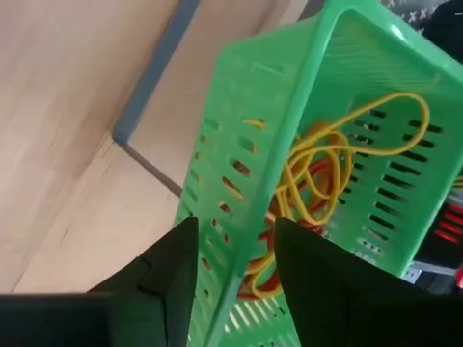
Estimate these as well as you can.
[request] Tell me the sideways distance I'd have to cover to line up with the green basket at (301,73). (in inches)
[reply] right: 0.6 in
